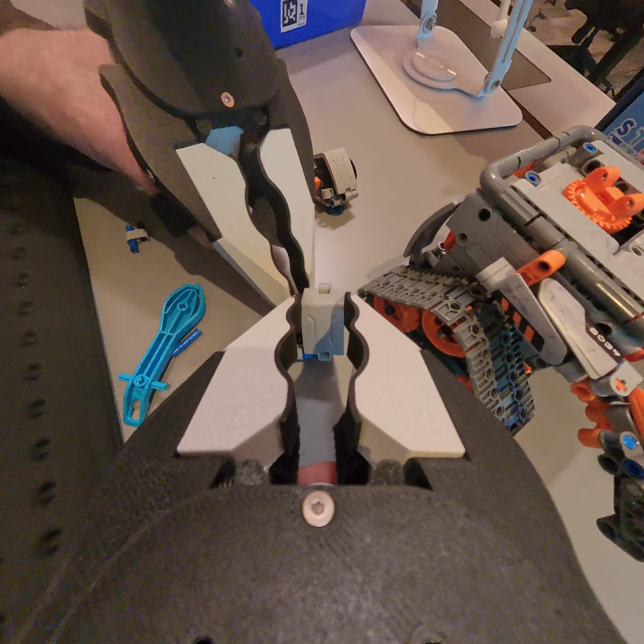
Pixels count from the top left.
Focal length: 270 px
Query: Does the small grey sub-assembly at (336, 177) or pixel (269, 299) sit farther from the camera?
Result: small grey sub-assembly at (336, 177)
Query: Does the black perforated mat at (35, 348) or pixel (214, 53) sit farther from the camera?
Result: black perforated mat at (35, 348)
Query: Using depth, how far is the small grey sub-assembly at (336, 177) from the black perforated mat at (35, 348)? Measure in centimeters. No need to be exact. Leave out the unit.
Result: 23
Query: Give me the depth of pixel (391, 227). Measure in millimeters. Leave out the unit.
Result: 251
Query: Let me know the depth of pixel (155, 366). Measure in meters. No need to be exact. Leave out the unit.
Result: 0.17
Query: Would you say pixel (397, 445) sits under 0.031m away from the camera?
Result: no
